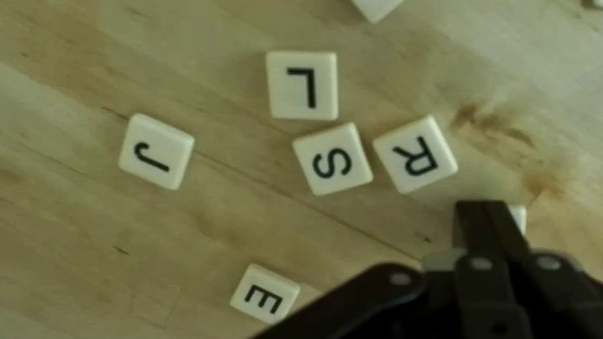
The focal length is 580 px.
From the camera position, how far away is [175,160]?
17.6 centimetres

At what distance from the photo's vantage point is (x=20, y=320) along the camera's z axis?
0.226 m

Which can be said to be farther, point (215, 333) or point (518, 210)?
point (215, 333)

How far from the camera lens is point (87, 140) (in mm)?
185

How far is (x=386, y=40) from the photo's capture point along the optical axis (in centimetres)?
15.2

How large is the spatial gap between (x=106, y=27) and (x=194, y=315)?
0.101m

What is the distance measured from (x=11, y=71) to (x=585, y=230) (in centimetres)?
17.5

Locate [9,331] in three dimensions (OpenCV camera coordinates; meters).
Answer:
(-0.107, 0.061, 0.229)

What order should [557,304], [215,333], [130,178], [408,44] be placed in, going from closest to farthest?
[557,304] → [408,44] → [130,178] → [215,333]

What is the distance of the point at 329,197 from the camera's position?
0.177 m

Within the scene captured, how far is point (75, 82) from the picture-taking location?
17.6cm

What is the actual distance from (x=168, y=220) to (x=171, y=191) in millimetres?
11

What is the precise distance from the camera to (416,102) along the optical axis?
0.158m

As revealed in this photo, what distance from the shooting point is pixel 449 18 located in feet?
0.478

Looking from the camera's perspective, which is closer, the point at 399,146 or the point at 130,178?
the point at 399,146

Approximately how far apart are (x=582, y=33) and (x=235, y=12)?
0.090m

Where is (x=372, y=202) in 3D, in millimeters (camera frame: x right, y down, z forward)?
(22, 10, 174)
